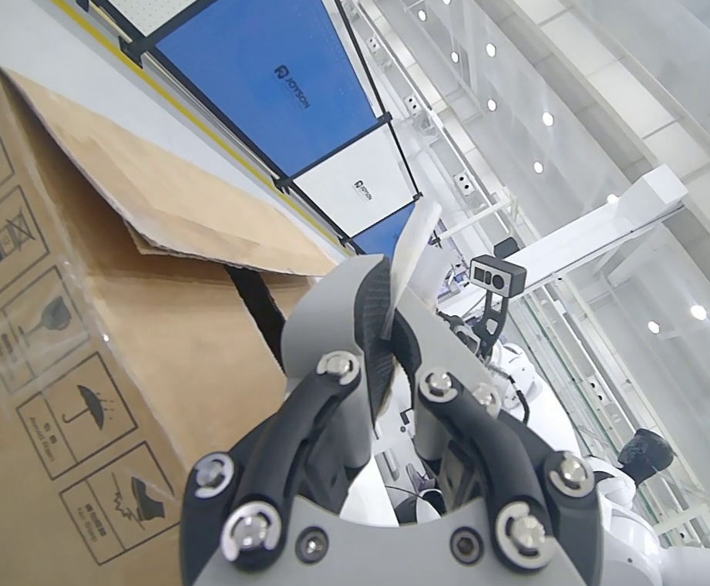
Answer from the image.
<question>How far into the scene is the spot at pixel (299, 99), counting from the camera?</question>
<answer>approx. 8.5 ft</answer>
<question>What is the depth value of the spot at pixel (538, 254)?</question>
<answer>approx. 23.7 ft</answer>
<question>Depth estimate for the spot at pixel (555, 153), please.</question>
<answer>approx. 26.8 ft</answer>
<question>Taking the spot at pixel (625, 27) as the reference, how far behind it is the spot at pixel (670, 355) in depth?</question>
<answer>approx. 3.5 ft</answer>
<question>Who is nearer to the camera, the spot at pixel (583, 170) or the spot at pixel (261, 48)?</question>
<answer>the spot at pixel (261, 48)</answer>
<question>Say how far the spot at pixel (261, 48) is from the spot at pixel (555, 153).</question>
<answer>approx. 26.8 ft</answer>
<question>Distance between the spot at pixel (625, 27) and the spot at pixel (299, 99) please</question>
<answer>approx. 27.1 ft</answer>
